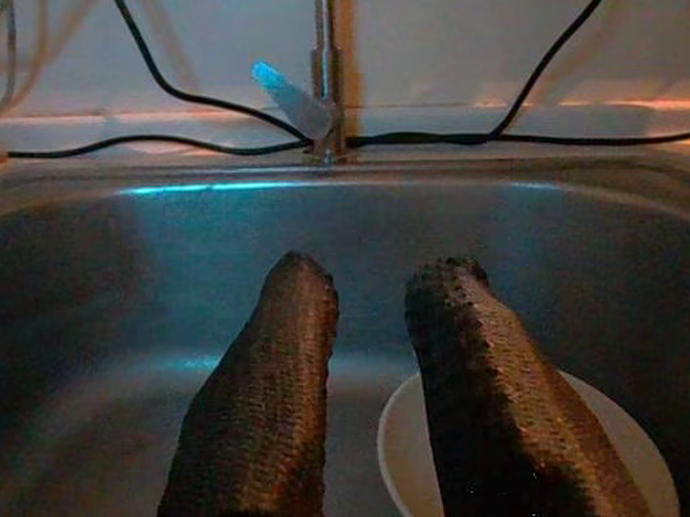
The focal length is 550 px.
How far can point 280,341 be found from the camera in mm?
71

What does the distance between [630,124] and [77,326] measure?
0.506m

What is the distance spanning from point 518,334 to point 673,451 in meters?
0.341

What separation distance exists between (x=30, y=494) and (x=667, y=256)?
1.469 ft

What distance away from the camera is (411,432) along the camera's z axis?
13.71 inches

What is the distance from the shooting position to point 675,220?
34.9cm

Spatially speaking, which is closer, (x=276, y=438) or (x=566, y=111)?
(x=276, y=438)

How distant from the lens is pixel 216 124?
0.496 metres

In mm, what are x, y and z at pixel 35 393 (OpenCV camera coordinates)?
(-227, 99, 395)

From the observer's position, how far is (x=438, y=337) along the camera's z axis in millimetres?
82

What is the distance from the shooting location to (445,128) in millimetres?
503

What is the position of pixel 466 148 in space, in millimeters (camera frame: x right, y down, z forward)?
(111, -100, 489)

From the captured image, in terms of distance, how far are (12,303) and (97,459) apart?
0.419ft

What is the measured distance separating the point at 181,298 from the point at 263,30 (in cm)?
24.4

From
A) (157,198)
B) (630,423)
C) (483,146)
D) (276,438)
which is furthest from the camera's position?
(483,146)

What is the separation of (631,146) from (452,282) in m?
0.479

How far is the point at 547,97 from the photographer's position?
0.490 m

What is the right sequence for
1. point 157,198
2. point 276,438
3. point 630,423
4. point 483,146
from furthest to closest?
point 483,146
point 157,198
point 630,423
point 276,438

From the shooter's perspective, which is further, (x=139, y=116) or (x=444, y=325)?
(x=139, y=116)

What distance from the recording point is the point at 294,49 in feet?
1.551

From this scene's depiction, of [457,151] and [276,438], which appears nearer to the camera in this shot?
[276,438]

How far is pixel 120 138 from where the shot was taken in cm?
49.8

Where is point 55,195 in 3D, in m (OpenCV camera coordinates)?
(-0.221, -0.048, 0.406)
